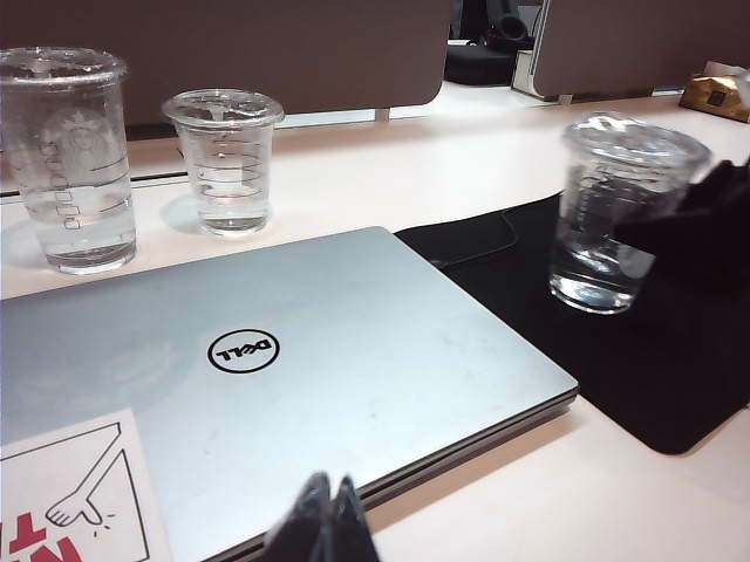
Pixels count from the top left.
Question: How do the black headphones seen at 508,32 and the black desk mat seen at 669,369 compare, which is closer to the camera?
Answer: black desk mat

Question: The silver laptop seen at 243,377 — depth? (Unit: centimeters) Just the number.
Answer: 29.1

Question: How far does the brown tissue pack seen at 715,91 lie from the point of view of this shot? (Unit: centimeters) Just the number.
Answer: 101.0

